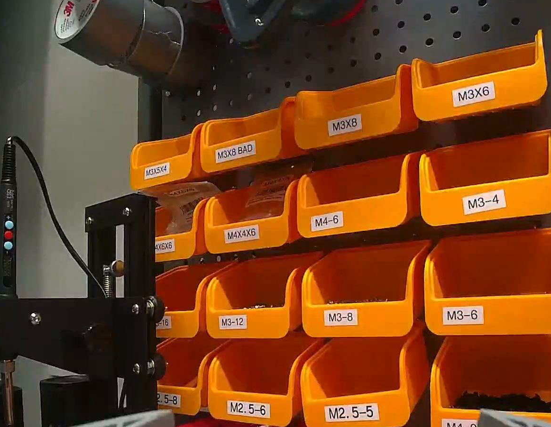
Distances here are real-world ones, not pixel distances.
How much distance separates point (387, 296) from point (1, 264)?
309 mm

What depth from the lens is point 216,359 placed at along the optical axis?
414 mm

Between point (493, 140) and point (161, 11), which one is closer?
point (493, 140)

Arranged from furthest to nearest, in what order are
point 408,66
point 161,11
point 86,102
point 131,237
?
point 86,102 → point 161,11 → point 131,237 → point 408,66

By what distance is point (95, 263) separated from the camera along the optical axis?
0.449 metres

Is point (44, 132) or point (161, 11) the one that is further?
point (44, 132)

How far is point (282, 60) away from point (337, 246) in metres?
0.222

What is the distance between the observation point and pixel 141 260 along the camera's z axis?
0.407 meters

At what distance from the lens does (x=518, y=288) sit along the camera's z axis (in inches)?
13.07

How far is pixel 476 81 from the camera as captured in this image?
1.020 feet

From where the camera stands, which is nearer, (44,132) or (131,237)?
(131,237)

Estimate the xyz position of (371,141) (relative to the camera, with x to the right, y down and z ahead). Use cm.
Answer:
(8.0, -6.2, 39.4)

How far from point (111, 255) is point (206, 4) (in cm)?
28.1

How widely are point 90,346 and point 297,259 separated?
0.189 metres

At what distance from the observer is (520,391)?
0.311m

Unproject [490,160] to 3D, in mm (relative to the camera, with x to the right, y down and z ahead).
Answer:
(166, -44, 349)

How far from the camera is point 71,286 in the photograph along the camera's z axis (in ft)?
2.694

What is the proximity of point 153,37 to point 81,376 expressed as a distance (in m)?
0.366

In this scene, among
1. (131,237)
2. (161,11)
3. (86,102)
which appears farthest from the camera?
(86,102)

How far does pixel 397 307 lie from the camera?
1.035 feet

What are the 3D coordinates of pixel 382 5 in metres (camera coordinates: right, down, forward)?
(0.102, -0.204, 0.454)

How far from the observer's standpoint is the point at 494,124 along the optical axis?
373 mm

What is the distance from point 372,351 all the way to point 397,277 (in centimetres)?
6.5
